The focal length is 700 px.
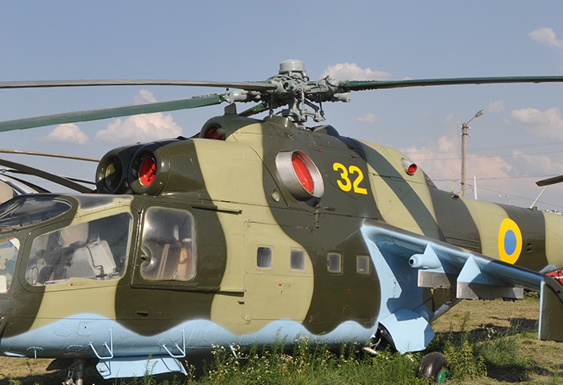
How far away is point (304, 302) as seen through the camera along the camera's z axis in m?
9.80

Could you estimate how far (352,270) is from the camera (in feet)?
34.1

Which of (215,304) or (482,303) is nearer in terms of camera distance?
(215,304)

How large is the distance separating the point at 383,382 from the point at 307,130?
397 cm

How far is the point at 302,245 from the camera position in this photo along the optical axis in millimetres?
9882

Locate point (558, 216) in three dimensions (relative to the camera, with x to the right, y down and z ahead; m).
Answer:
(5.75, 0.51, 14.37)

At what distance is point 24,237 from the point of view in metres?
7.97

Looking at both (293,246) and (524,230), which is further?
(524,230)

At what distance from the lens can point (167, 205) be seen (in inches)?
344

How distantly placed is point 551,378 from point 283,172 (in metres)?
5.62

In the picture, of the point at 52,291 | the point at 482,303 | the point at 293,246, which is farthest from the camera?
the point at 482,303

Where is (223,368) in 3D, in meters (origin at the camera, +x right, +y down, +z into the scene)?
(-0.78, 2.37, 9.37)

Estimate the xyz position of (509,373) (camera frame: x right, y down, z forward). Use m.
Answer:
(3.84, 3.04, 11.60)

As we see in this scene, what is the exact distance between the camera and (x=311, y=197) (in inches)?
395

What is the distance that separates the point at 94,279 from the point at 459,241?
6856 millimetres

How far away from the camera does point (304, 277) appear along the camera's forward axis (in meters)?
9.82

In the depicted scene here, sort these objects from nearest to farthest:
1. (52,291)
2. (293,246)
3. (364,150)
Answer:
(52,291), (293,246), (364,150)

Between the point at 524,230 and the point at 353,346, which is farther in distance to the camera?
the point at 524,230

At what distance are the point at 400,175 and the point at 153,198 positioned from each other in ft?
15.9

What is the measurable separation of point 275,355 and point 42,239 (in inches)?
140

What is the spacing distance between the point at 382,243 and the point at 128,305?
14.0 ft

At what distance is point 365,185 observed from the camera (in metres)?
11.1

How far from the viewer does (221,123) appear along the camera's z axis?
33.4ft
